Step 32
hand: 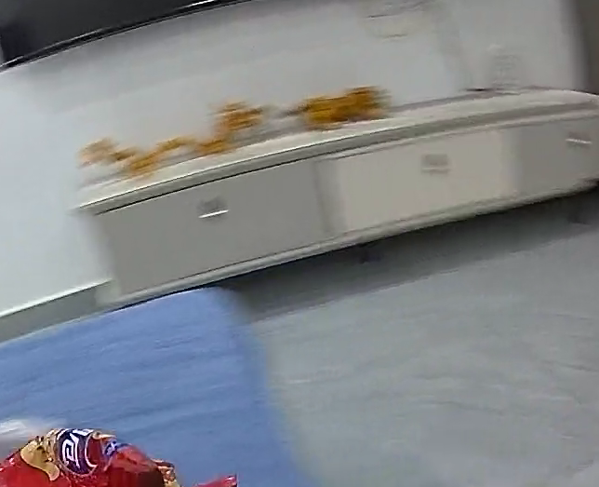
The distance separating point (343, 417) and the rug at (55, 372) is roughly 0.75 metres.
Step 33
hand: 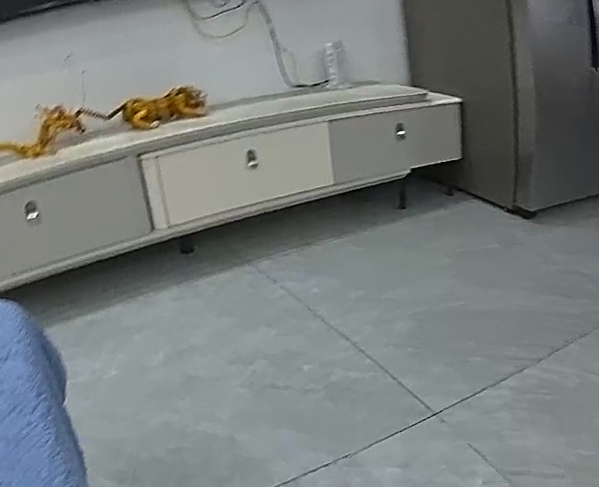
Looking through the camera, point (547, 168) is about 1.92 metres away.
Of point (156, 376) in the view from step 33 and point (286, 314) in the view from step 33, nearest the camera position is point (156, 376) in the view from step 33.
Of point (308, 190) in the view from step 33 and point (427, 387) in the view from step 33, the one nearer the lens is point (427, 387) in the view from step 33.
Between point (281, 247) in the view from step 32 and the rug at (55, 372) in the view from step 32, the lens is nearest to the rug at (55, 372) in the view from step 32.
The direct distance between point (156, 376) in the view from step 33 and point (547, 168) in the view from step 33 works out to 1.53 metres.
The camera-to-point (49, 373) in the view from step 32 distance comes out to 0.43 metres.
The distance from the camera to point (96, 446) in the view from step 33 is 0.99 metres.
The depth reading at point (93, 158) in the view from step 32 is 1.47 metres.
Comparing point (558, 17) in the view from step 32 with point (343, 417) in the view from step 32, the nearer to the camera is point (343, 417) in the view from step 32.
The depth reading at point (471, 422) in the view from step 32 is 1.01 metres.
